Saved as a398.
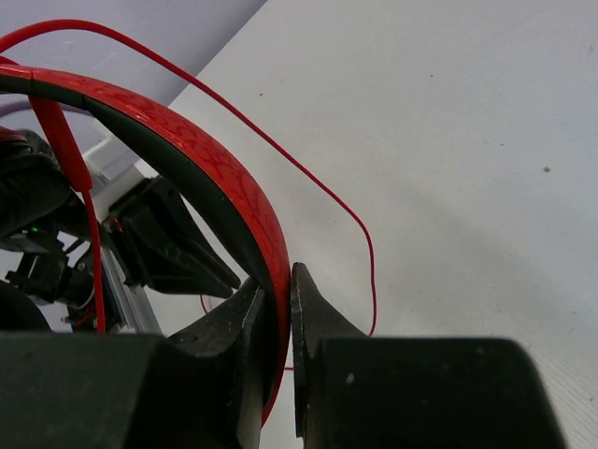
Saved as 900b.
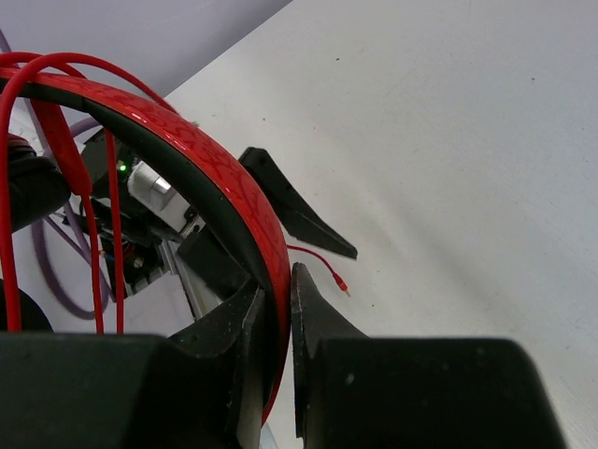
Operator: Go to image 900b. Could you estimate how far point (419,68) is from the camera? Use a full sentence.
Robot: The range from the camera to point (419,68) is 56.8 cm.
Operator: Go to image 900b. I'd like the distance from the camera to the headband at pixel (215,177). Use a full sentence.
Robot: Judging by eye, the headband at pixel (215,177) is 10.4 cm from the camera.
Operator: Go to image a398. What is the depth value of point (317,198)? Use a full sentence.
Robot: From where the picture was taken, point (317,198) is about 50.9 cm away.
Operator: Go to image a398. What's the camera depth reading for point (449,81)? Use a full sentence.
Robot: The distance between the camera and point (449,81) comes out to 48.5 cm.
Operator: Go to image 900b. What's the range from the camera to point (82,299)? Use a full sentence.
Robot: From where the picture was taken, point (82,299) is about 62.5 cm away.
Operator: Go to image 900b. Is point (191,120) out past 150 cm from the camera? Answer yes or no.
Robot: No.
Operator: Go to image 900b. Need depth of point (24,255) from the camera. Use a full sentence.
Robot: The camera depth at point (24,255) is 72.1 cm.
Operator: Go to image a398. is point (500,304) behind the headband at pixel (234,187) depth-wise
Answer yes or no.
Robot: Yes.
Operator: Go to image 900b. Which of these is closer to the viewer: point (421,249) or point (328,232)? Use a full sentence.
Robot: Depth-wise, of point (421,249) and point (328,232), the nearer is point (328,232).
